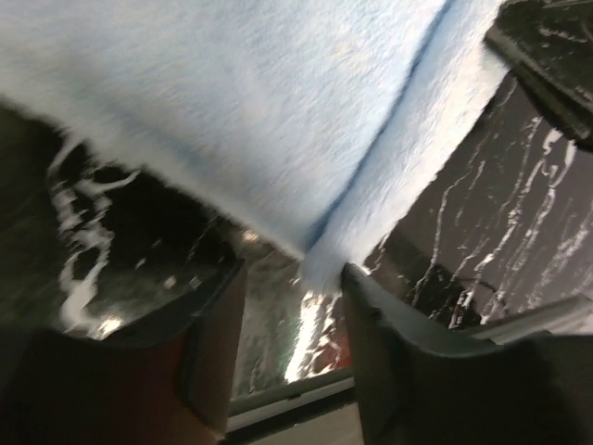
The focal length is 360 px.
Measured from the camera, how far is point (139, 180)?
11.6 cm

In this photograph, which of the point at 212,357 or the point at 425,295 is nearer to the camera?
the point at 212,357

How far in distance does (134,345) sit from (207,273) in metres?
0.083

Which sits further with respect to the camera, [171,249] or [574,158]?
[574,158]

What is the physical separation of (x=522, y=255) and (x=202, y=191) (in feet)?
1.043

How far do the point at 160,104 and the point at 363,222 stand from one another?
0.087 meters

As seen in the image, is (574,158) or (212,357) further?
(574,158)

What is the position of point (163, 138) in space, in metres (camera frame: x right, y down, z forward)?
(-0.040, -0.026, 0.107)

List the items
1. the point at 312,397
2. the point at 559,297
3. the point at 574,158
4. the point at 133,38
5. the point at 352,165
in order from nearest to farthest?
the point at 133,38 → the point at 352,165 → the point at 312,397 → the point at 574,158 → the point at 559,297

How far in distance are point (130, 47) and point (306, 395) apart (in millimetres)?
222

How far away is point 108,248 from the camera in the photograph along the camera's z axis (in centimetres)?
12.1

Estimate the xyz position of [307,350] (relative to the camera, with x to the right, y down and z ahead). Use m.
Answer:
(0.005, 0.073, 0.212)

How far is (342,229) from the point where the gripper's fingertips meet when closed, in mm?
27

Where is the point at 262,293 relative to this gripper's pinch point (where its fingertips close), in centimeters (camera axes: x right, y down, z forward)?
(-1.5, 1.2, 2.1)

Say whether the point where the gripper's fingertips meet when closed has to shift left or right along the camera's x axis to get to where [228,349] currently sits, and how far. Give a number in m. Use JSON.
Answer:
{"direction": "left", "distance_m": 0.020}

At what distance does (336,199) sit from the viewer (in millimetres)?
144

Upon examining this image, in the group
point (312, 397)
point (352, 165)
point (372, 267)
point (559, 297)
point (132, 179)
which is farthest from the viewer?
point (559, 297)

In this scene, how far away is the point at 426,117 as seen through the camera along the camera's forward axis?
0.137 metres

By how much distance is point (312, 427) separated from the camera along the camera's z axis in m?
0.257

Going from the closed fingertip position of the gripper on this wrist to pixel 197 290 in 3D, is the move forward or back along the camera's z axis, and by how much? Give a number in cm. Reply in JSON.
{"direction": "back", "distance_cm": 4.2}

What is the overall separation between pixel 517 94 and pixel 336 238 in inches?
5.95

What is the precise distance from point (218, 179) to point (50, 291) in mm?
66

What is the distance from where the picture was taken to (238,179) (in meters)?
0.124

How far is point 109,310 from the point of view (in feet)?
0.430

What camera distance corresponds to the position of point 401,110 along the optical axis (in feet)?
0.437

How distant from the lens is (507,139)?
22.5 cm

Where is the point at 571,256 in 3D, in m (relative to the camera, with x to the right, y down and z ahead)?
(0.320, 0.036, 0.418)
